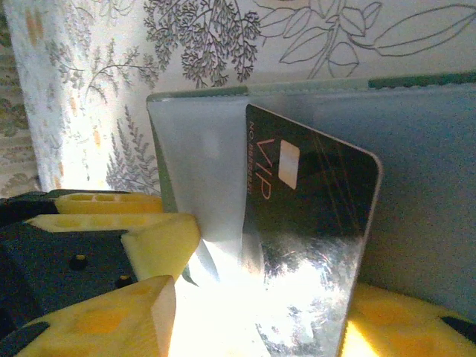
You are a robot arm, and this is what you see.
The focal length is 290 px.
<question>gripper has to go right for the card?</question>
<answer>Yes.</answer>
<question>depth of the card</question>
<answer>About 0.070 metres.</answer>
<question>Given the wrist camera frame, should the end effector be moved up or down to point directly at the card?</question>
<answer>Up.</answer>
